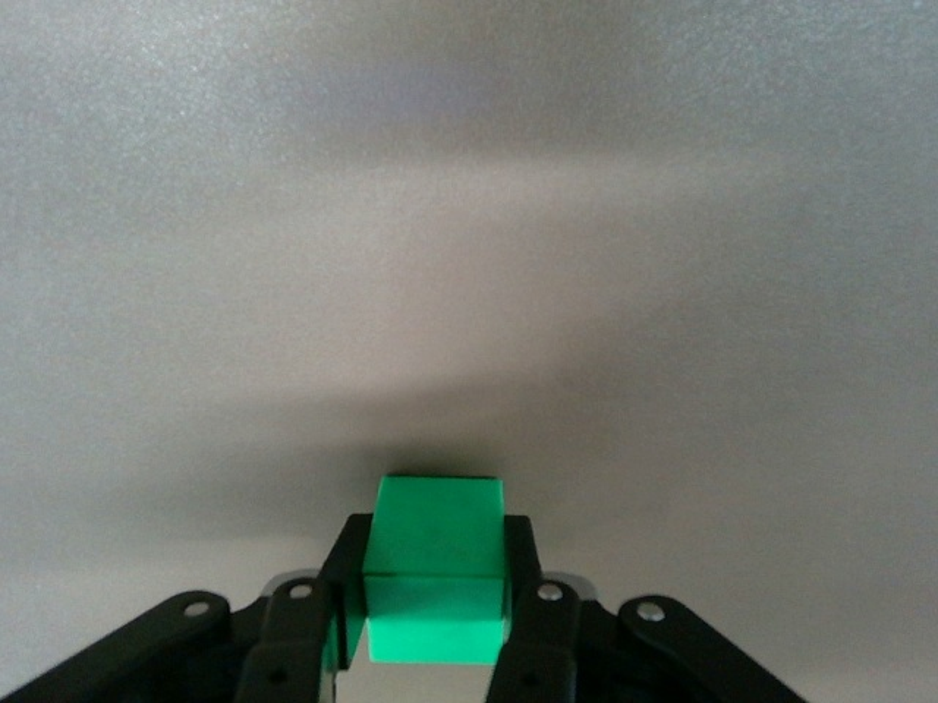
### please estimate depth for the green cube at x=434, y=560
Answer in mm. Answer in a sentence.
The distance between the lens and the green cube at x=434, y=560 is 135 millimetres.

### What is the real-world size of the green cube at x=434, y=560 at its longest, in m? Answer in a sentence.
The longest side of the green cube at x=434, y=560 is approximately 0.046 metres.

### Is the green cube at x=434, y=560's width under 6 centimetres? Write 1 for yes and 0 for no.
1

